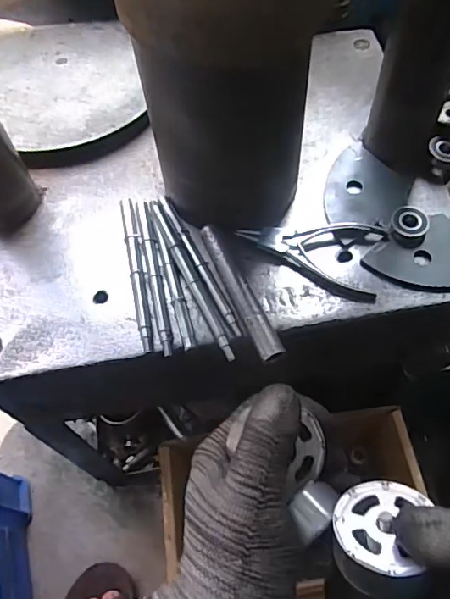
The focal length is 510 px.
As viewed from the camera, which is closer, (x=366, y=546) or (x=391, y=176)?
(x=366, y=546)

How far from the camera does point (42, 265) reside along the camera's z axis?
19.35 inches

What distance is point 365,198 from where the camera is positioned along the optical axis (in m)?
0.50

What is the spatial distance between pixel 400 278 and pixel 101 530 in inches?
23.64

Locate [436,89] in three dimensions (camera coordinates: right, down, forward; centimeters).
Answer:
(18.9, -18.8, 46.3)

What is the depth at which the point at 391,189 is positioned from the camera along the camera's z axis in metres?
0.50

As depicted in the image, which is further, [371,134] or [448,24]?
[371,134]

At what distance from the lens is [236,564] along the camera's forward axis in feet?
0.75

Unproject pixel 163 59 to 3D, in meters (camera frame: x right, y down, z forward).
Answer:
(-0.040, -0.155, 0.343)

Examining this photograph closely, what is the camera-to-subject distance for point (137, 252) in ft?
1.57

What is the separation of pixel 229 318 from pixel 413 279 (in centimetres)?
16.9

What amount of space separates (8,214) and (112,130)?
0.14 meters

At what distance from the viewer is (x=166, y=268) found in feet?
1.54

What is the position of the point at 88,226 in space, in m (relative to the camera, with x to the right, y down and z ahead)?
(-0.132, -0.070, 0.507)

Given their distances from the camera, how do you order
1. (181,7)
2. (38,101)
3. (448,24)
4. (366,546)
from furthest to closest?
(38,101)
(448,24)
(181,7)
(366,546)

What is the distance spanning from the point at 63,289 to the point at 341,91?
0.37 m

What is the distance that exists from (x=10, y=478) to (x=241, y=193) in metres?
0.61

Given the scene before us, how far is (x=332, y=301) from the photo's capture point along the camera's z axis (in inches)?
17.84

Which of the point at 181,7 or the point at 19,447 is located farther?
the point at 19,447

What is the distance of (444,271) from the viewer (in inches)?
17.80

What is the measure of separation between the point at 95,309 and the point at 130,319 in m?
0.04

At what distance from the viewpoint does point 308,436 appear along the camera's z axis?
0.28 meters

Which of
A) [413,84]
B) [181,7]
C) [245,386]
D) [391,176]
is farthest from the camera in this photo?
[245,386]
